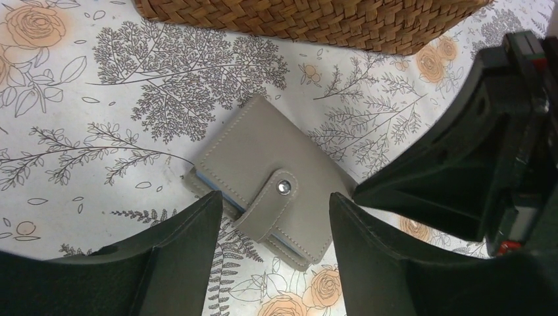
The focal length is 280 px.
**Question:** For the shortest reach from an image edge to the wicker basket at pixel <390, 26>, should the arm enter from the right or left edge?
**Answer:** Right.

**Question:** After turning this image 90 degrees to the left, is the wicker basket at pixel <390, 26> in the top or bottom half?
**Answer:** Top.

